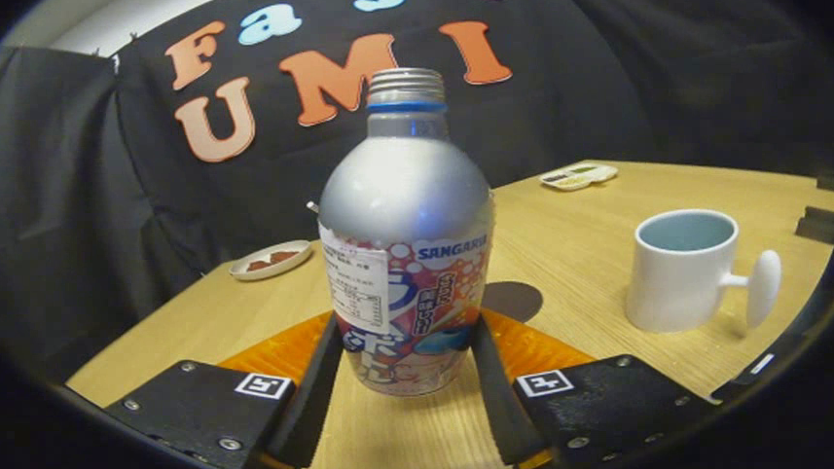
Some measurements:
Estimate the silver metal bottle @ 405,229's real width, not how big it looks in the image. Roughly is fine. Say it as you would aloud.
six centimetres
From where the camera stands, is the wooden table @ 603,229 or the silver metal bottle @ 405,229 closer?
the silver metal bottle
